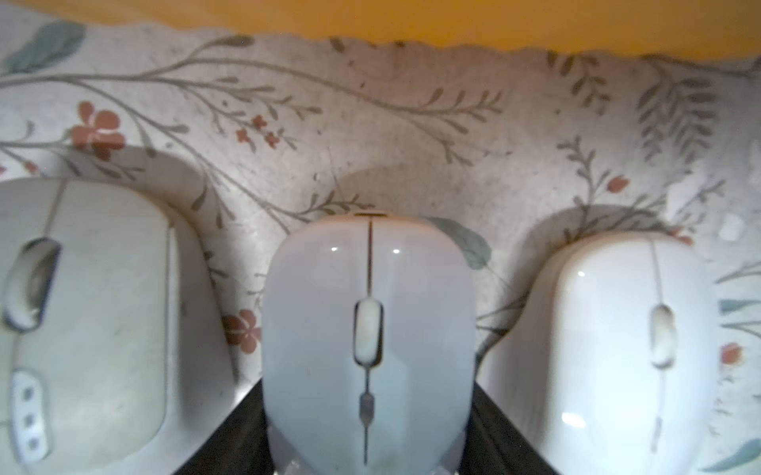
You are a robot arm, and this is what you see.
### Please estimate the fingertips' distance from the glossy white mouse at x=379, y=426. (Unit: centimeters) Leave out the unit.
2.6

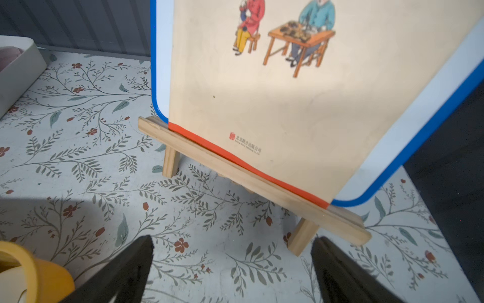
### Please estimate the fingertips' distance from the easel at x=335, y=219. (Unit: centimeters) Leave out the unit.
8.7

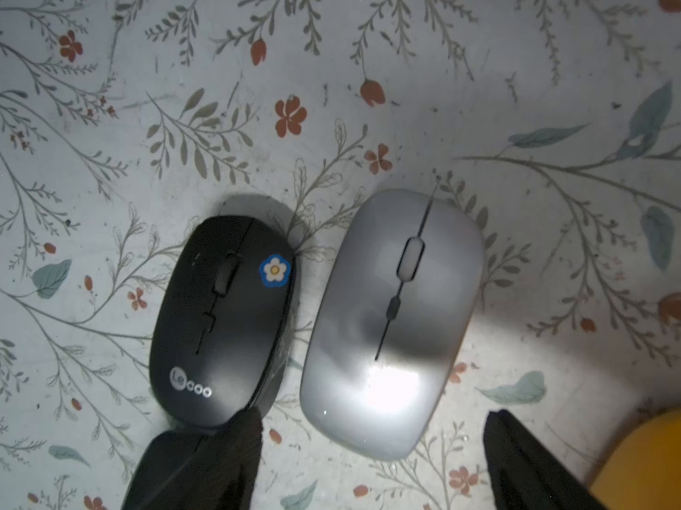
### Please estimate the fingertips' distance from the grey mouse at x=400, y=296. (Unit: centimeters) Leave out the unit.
4.2

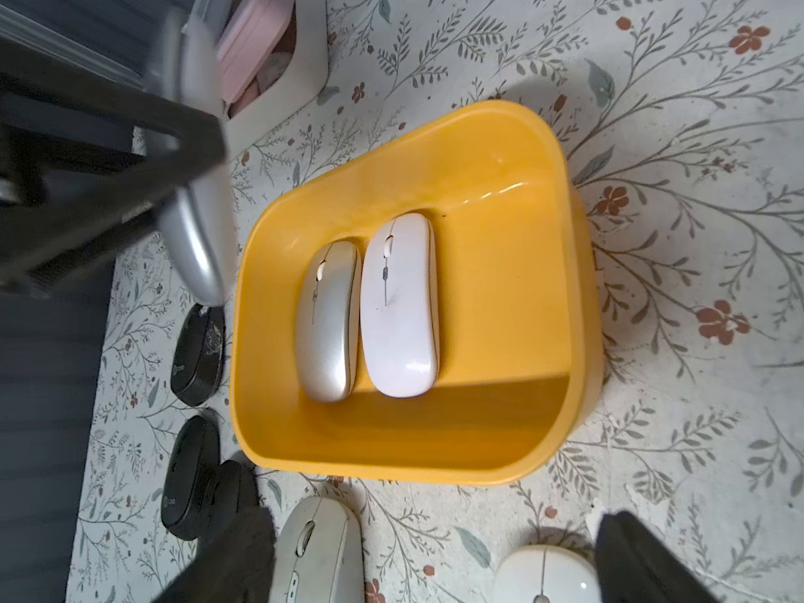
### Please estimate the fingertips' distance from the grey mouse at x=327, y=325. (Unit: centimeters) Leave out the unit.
24.0

